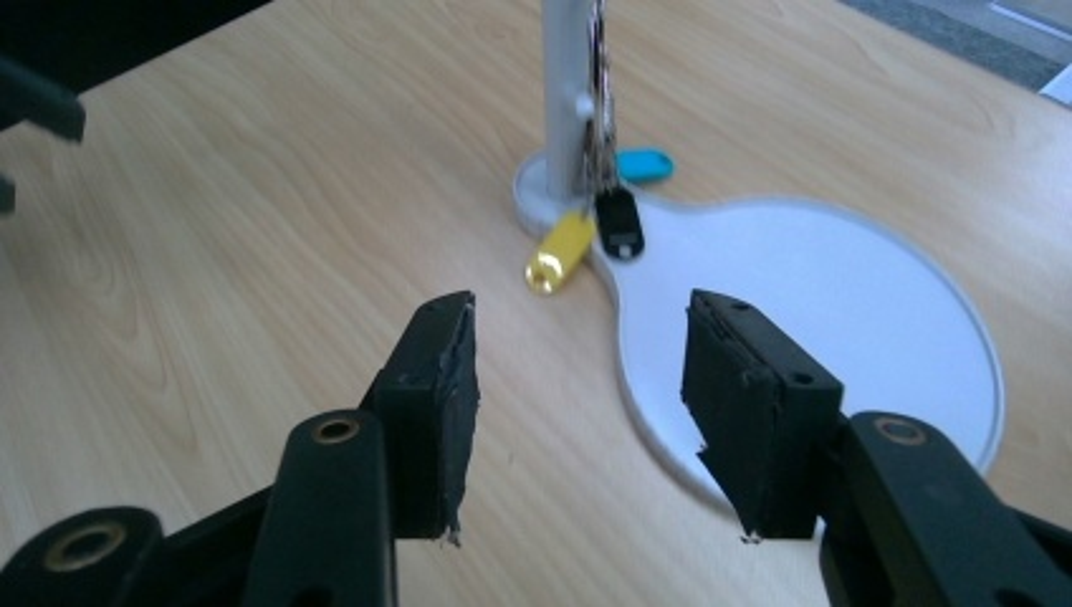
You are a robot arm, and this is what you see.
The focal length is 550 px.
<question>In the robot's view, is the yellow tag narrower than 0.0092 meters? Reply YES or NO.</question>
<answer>NO.</answer>
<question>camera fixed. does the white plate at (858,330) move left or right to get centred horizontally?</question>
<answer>left</answer>
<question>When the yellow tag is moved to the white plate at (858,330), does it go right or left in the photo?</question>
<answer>right</answer>
